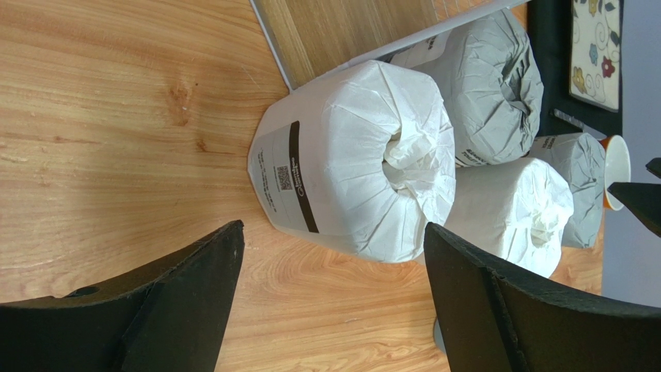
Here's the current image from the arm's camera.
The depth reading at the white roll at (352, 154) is 16.2 cm.
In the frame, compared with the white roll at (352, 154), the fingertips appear lower.
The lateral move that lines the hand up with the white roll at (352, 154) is 0.9 cm to the right.
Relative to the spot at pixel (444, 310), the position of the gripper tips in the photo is higher.
